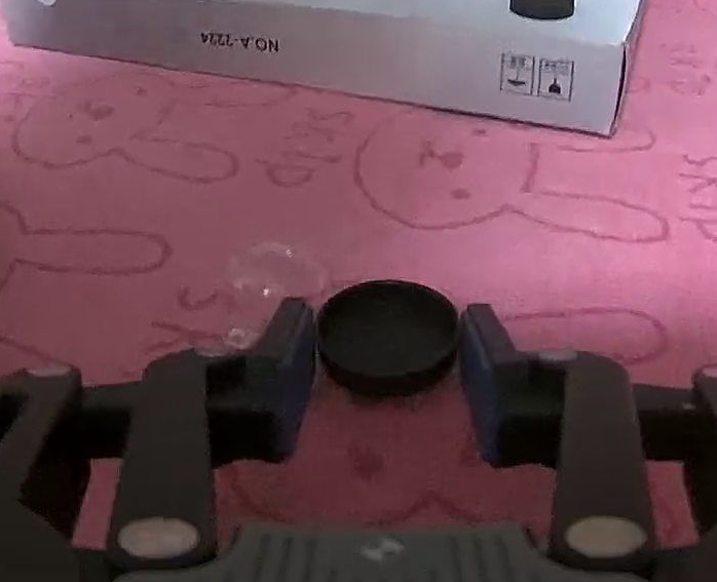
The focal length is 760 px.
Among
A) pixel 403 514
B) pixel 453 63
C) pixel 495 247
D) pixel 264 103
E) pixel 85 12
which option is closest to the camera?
pixel 403 514

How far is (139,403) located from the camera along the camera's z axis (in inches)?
3.31

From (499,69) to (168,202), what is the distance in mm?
124

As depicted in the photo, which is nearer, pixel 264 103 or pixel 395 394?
pixel 395 394

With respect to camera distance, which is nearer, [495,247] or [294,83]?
[495,247]

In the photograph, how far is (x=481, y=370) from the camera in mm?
113

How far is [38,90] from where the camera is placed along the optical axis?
30.6cm

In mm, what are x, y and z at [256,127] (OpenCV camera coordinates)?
(-38, -59, 273)

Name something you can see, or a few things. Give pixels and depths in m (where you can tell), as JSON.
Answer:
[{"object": "black round lid", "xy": [389, 339], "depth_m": 0.164}, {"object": "clear plastic dome", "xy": [276, 272]}]

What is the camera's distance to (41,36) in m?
0.339

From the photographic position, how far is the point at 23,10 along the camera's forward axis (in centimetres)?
33.4

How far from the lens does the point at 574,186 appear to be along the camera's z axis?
240 mm

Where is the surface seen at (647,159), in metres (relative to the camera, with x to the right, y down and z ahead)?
(0.101, -0.043, 0.251)

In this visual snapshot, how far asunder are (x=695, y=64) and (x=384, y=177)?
0.171 meters

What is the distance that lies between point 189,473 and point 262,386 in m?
0.031

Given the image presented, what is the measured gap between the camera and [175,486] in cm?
7.0

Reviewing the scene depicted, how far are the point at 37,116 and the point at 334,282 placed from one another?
0.534ft

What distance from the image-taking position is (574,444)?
0.254 ft
